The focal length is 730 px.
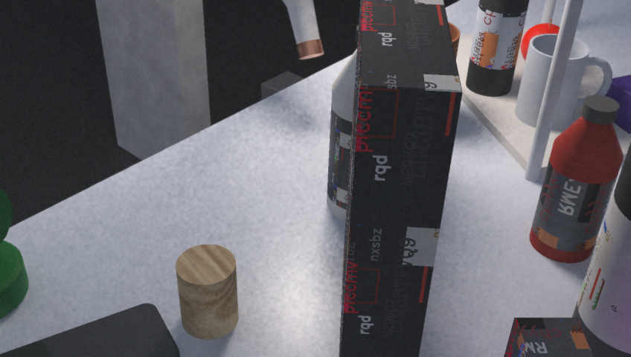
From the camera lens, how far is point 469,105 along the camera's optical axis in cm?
95.8

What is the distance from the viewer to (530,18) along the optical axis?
1203 mm

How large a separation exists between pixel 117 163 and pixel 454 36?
1.46 meters

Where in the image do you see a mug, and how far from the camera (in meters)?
[571, 83], 0.863 meters

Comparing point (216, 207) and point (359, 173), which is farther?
point (216, 207)

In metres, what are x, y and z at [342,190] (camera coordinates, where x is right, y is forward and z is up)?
(0.028, 0.744, -0.012)

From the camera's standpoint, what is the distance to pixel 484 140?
0.90 meters

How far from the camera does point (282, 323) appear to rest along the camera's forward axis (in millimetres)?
646

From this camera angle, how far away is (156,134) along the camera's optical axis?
2.03m

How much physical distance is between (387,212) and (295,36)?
0.47m

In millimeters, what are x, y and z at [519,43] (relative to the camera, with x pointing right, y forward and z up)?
(257, 929, 171)

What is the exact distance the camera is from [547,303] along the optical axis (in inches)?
26.59

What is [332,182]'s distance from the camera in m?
0.75

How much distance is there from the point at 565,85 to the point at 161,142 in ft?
4.48

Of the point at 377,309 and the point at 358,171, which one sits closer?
the point at 358,171

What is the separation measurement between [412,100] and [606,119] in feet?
1.02

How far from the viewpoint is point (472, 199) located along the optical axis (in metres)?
0.80

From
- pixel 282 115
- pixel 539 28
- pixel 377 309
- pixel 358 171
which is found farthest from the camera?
pixel 539 28
